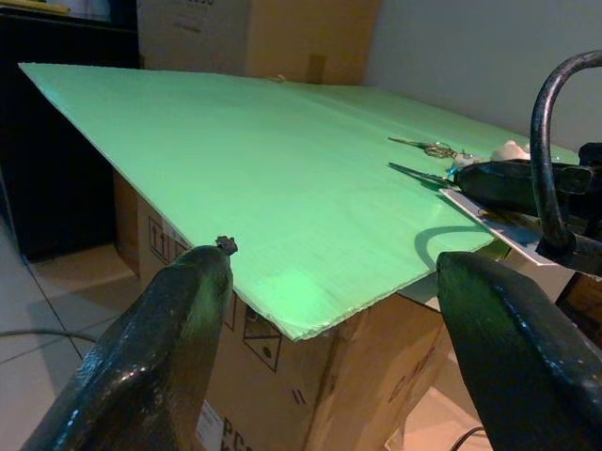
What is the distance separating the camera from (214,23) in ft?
2.019

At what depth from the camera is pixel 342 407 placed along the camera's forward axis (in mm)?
369

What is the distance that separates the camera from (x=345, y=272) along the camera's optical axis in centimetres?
17.1

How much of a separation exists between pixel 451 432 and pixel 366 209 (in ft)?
2.324

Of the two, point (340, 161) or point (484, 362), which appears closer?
point (484, 362)

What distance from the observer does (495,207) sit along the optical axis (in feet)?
0.805

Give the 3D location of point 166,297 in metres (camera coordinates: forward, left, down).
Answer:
(0.069, 0.025, 0.013)

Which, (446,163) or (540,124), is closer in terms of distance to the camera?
(540,124)

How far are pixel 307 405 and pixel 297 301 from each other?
0.746 ft

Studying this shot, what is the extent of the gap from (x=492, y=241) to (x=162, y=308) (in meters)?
0.203

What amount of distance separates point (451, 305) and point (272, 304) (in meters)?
0.072

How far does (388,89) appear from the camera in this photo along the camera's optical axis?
0.826m

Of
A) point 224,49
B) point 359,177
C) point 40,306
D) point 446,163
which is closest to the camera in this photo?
point 359,177

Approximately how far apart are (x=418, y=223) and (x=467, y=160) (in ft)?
0.501

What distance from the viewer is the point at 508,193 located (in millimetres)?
231

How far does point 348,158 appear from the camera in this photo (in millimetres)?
319

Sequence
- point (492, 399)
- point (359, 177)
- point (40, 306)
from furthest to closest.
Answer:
point (40, 306)
point (359, 177)
point (492, 399)

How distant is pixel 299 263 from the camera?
171 mm

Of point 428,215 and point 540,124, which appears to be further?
point 428,215

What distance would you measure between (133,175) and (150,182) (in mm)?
15

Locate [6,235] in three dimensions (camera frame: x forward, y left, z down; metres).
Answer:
(0.962, 0.753, 0.023)

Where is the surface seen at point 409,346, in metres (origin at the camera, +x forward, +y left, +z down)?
(0.447, -0.125, 0.141)

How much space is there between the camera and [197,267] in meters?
0.081
